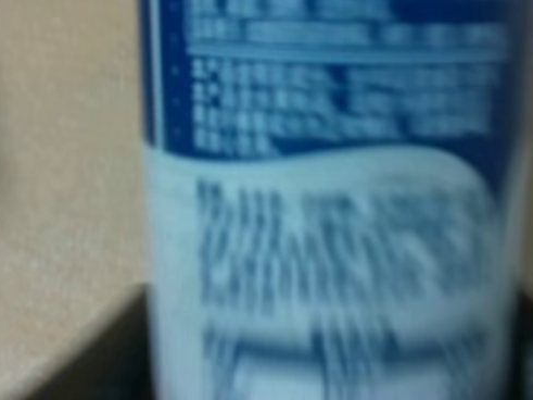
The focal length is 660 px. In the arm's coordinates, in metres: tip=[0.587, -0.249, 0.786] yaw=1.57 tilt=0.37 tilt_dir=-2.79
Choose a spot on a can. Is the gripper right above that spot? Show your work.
Can: at (334, 29)
Going straight down, the gripper lands at: (313, 270)
Error right in the image ≈ 0.006 m
Error up in the image ≈ 0.045 m
Image right, in the arm's axes = (cos(yaw), sin(yaw)) = (cos(1.57), sin(1.57)) = (0.001, 1.000)
Image up, in the arm's axes = (-sin(yaw), cos(yaw)) = (-1.000, 0.001)
Move = error right × image right + error up × image up = 0.006 × (0.001, 1.000) + 0.045 × (-1.000, 0.001) = (-0.045, 0.006) m
Target = tip + move = (0.587, -0.249) + (-0.045, 0.006) = (0.542, -0.243) m
Distance to move = √((-0.045)² + 0.006²) = 0.045 m
Lined up (within 0.02 m)? 0.045 ≥ 0.02, so no
